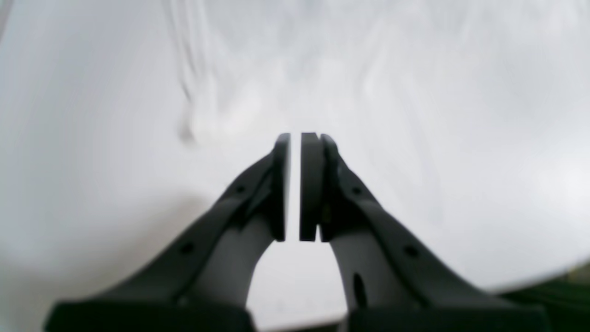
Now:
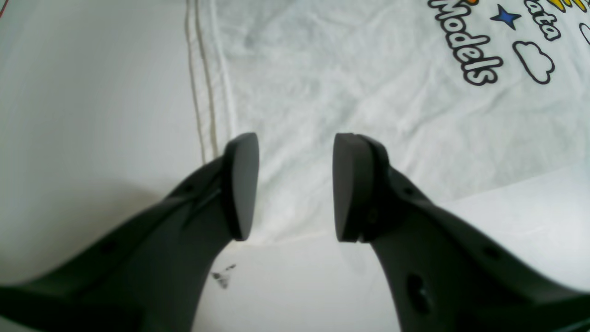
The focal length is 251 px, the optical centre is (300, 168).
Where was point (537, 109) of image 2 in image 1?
out of view
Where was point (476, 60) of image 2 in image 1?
out of view
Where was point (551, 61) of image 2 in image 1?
out of view
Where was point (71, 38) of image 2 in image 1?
out of view
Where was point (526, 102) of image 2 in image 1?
out of view
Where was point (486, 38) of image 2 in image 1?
out of view
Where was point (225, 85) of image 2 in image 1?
out of view
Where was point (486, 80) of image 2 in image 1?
out of view
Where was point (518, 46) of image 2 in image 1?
out of view
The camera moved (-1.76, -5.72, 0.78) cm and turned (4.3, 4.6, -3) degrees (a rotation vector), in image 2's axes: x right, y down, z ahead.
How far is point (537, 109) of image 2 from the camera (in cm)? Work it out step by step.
Same point in image 1: out of view, so can't triangulate
Depth ≈ 13.2 cm
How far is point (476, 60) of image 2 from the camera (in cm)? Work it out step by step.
Same point in image 1: out of view, so can't triangulate
Depth ≈ 14.1 cm
